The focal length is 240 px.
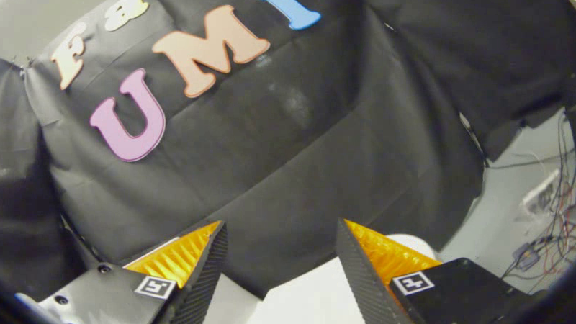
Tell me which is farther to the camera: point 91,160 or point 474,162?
point 474,162

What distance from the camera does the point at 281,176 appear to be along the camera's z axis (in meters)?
0.728

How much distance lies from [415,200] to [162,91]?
38.15 inches

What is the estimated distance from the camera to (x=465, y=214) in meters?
0.755

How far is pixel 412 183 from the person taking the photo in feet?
2.472

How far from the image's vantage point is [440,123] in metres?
0.761

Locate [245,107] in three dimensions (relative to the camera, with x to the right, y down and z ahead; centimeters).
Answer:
(-13.6, -19.6, 72.0)

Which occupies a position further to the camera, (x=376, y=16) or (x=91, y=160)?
(x=376, y=16)

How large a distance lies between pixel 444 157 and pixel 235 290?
0.852 m

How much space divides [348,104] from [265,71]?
0.311 m

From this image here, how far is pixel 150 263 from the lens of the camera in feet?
0.278

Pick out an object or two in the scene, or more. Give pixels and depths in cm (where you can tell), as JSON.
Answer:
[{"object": "white toilet", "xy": [301, 319]}, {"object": "black cloth booth wall", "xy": [265, 146], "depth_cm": 72.6}]

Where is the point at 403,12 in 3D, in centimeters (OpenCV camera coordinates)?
(48.6, -67.8, 68.9)

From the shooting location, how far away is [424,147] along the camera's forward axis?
74.2 cm

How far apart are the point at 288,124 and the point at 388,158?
0.370 meters

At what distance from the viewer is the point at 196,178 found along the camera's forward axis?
0.693 metres

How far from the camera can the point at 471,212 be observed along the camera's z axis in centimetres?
75.8
